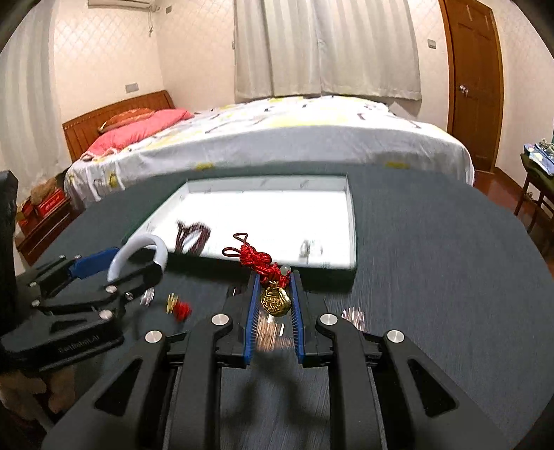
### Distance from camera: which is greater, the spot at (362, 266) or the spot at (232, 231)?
spot at (232, 231)

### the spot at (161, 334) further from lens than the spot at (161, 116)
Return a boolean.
False

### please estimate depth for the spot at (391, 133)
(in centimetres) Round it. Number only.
48

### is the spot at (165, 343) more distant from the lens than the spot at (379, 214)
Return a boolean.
False

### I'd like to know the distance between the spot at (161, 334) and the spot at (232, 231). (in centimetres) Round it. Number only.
25

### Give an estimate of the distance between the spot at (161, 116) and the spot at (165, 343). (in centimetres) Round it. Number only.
176

